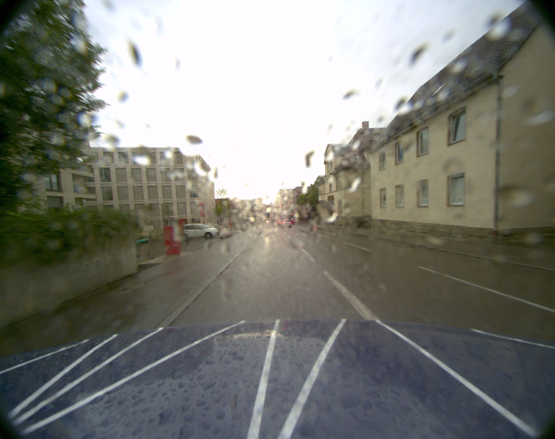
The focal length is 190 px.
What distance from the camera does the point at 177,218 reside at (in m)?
43.5

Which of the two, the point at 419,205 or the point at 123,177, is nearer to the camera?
the point at 419,205

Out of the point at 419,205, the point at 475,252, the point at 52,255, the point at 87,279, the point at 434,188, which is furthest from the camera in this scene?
the point at 419,205

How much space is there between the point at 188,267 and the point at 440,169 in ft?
43.4

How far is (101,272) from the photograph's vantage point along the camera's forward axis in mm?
4695

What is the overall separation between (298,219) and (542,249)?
62420 millimetres

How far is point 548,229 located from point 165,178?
5166 cm

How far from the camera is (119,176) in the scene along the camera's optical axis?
40343 mm

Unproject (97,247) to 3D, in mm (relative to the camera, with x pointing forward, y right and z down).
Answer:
(4591, -4270, 594)

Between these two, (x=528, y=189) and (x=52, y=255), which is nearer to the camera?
(x=52, y=255)

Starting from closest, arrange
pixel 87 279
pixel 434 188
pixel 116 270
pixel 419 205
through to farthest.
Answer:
pixel 87 279
pixel 116 270
pixel 434 188
pixel 419 205

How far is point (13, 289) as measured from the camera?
311 cm

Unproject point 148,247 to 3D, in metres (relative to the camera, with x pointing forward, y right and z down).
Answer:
(9.33, -6.24, 1.23)

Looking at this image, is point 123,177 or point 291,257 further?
point 123,177

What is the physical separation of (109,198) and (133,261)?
58712mm

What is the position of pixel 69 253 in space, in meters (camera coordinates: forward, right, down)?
(3.88, -4.16, 0.64)

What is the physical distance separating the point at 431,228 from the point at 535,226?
12.2ft

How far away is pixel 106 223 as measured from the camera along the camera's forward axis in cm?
527

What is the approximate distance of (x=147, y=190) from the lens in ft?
137

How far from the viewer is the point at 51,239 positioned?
3.68 m

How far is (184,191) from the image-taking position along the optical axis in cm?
4376

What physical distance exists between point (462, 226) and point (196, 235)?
62.3 feet

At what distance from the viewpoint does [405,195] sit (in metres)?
13.3
